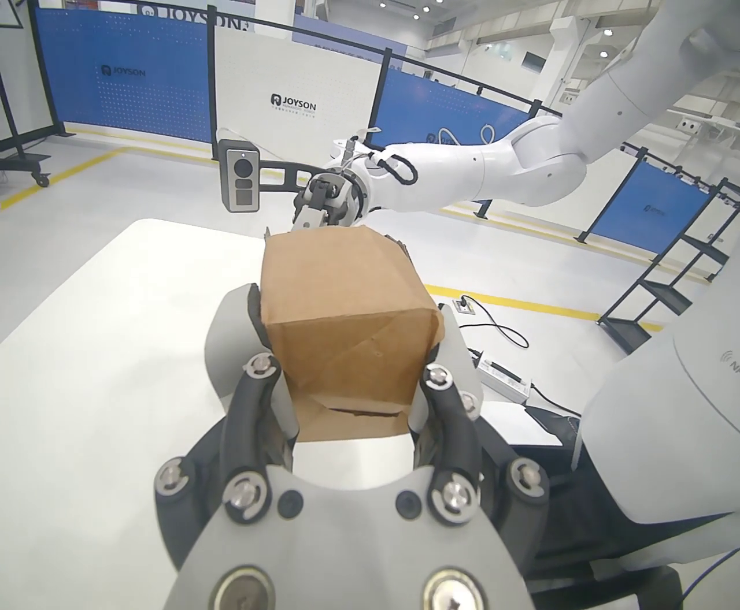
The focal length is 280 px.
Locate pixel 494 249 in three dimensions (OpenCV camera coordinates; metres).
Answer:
(1.269, -0.546, 2.473)

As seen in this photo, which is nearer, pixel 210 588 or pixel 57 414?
pixel 210 588

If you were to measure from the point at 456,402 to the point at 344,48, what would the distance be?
3.304 metres

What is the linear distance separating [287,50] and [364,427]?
3003 mm

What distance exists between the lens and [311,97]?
236.1 cm

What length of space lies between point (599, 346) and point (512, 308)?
0.589 m

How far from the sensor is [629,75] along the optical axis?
266 mm

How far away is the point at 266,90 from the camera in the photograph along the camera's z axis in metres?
2.315

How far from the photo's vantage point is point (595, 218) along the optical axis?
314.6cm

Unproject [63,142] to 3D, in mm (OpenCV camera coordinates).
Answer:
(-2651, -1538, 2273)

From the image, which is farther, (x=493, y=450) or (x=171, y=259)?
(x=171, y=259)

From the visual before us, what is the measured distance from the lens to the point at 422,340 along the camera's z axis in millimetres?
103

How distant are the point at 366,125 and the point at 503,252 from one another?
173.2cm

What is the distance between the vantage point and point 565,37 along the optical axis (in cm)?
321.5

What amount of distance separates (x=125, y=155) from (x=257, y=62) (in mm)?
1405

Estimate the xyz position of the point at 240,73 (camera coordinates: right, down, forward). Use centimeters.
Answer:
(-95.0, -199.5, 221.9)

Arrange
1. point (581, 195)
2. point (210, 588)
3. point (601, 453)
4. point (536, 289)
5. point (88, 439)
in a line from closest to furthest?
point (210, 588) → point (88, 439) → point (601, 453) → point (536, 289) → point (581, 195)

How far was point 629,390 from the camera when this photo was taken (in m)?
0.325

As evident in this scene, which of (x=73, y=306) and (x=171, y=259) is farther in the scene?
(x=171, y=259)

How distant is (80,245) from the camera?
1.334m

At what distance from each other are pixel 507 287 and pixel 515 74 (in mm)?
3727

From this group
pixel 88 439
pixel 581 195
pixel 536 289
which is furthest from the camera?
pixel 581 195

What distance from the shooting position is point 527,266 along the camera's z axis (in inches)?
93.52
